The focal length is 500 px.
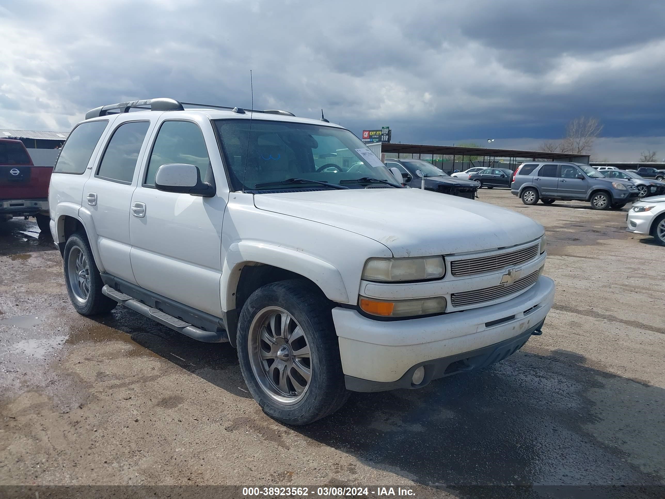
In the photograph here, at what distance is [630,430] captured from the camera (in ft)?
10.3

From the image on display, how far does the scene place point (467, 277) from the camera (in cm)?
271

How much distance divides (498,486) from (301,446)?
106cm

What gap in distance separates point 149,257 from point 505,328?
2624 mm

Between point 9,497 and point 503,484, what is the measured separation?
2.40m

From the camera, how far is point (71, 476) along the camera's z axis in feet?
8.39

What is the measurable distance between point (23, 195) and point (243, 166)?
821 cm

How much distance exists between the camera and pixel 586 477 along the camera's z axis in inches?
104

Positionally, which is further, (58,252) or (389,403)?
(58,252)

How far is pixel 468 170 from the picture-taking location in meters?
39.1

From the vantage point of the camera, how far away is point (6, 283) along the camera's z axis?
21.5 ft

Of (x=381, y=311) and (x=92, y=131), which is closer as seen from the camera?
(x=381, y=311)

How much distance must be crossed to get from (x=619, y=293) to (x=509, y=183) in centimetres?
3061

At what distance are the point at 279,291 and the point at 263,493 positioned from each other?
1.03m

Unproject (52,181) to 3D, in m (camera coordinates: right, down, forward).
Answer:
(-3.02, -0.73, 5.43)

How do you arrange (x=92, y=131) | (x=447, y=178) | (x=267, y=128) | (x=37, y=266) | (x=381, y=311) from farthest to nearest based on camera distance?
1. (x=447, y=178)
2. (x=37, y=266)
3. (x=92, y=131)
4. (x=267, y=128)
5. (x=381, y=311)

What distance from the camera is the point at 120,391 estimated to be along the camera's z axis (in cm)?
350

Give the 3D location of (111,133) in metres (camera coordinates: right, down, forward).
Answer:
(-2.07, -1.08, 4.72)

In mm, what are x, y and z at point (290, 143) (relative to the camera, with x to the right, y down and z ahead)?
(-315, -794, 3789)

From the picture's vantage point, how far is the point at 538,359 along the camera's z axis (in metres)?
4.24

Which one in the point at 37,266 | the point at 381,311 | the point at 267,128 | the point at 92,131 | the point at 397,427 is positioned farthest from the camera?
the point at 37,266

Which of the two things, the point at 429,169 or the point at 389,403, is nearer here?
the point at 389,403

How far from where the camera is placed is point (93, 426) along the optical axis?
119 inches
